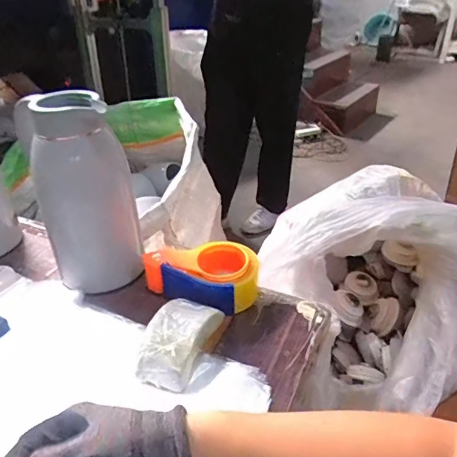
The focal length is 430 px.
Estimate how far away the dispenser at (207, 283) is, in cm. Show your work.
Edges: (145, 278), (257, 278)
Physical span ~ 16.7 cm
Apparent span = 257 - 145 = 112 px
Distance from the camera = focal length * physical span / apparent span = 430 * 16.7 / 112 = 64.1 cm
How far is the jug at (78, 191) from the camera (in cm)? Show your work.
Edges: (55, 92), (115, 290)
Physical span ~ 30.4 cm
Apparent span = sqrt((115 - 55)**2 + (290 - 92)**2) = 207 px
Distance from the camera = focal length * physical span / apparent span = 430 * 30.4 / 207 = 63.1 cm
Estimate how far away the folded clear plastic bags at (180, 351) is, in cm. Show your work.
Edges: (196, 303), (151, 384)
Physical span ~ 11.6 cm
Apparent span = sqrt((196 - 151)**2 + (384 - 303)**2) = 93 px
Distance from the camera = focal length * physical span / apparent span = 430 * 11.6 / 93 = 53.6 cm
